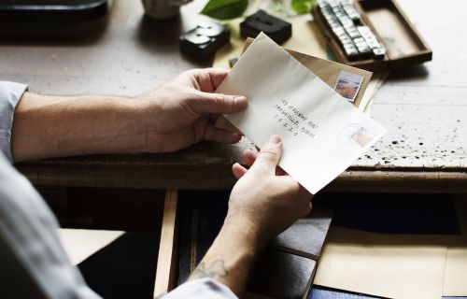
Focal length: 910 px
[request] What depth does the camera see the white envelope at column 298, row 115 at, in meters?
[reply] Around 0.924 meters.
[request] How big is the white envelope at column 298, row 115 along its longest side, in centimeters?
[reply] I'd put the white envelope at column 298, row 115 at 15.5 centimeters.
